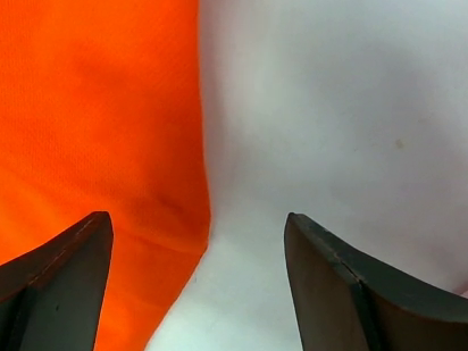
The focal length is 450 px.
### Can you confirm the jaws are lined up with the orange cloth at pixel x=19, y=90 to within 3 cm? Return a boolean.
False

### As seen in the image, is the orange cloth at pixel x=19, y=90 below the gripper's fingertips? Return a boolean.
False.

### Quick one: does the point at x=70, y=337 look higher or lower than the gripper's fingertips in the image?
The point at x=70, y=337 is lower in the image.

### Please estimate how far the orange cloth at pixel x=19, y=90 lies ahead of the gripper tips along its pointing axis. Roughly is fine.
Around 4 cm to go.

